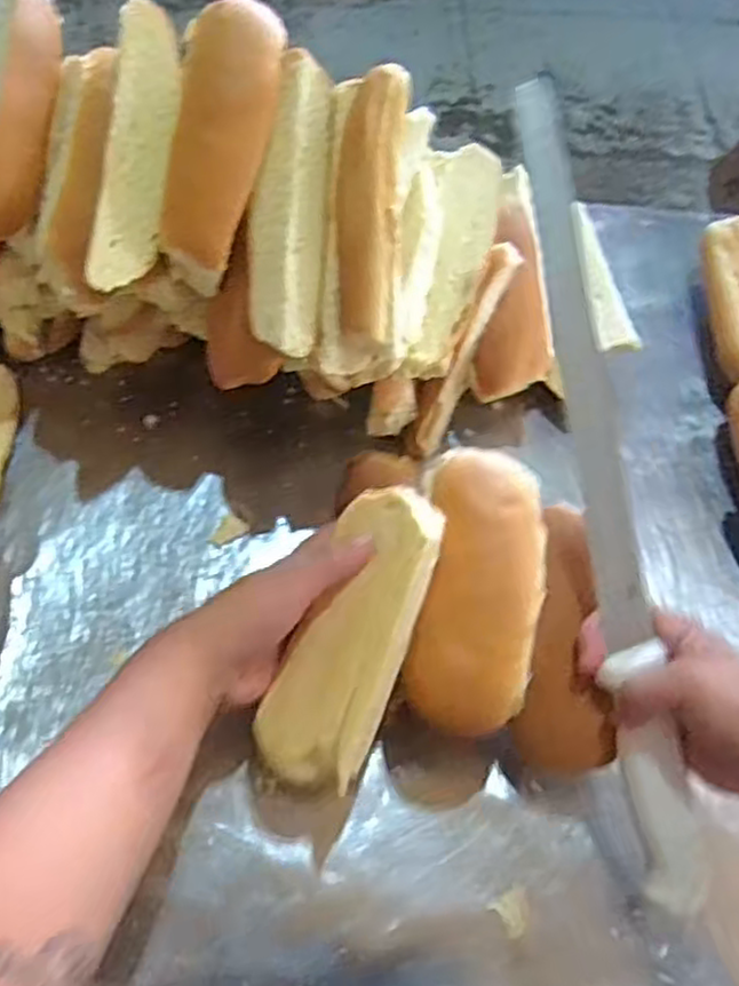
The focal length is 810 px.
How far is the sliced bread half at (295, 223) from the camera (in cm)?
45.3
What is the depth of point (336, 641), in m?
0.416
